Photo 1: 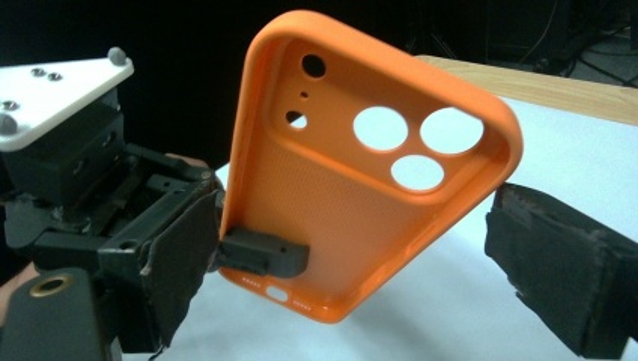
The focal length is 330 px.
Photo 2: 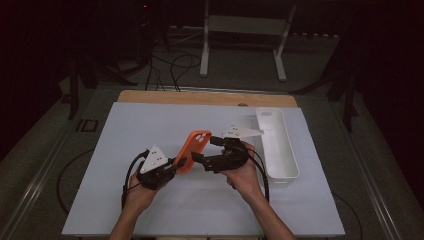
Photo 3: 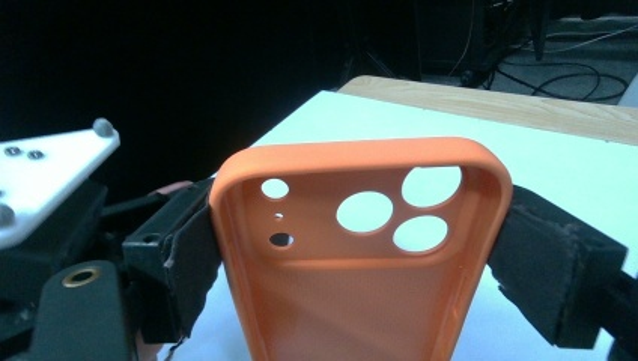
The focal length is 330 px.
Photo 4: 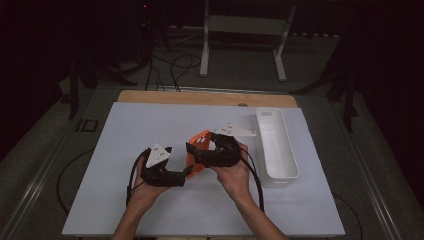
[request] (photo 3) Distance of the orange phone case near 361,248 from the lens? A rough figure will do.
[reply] The z-distance from the camera to the orange phone case near 361,248 is 9 centimeters.
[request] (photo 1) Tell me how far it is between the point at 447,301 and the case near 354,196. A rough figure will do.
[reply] From the point at 447,301 to the case near 354,196 it is 17 centimeters.
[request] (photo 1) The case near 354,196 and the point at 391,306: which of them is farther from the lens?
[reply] Of the case near 354,196 and the point at 391,306, the one farther from the camera is the point at 391,306.
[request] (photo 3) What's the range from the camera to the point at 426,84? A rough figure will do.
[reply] The point at 426,84 sits 53 centimeters from the camera.
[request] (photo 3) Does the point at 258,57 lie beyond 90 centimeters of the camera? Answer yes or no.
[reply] Yes
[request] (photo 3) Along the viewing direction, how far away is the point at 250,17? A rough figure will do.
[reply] The point at 250,17 appears at a camera distance of 110 centimeters.
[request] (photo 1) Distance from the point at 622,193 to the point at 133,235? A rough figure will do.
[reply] Straight-line distance, the point at 133,235 to the point at 622,193: 35 centimeters.
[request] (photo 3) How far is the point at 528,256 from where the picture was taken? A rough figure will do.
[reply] The point at 528,256 is at a depth of 7 centimeters.
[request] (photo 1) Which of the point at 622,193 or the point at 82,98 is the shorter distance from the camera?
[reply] Of the point at 622,193 and the point at 82,98, the one in front from the camera's view is the point at 82,98.
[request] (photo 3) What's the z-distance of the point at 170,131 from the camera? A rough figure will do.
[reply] The distance from the camera to the point at 170,131 is 96 centimeters.
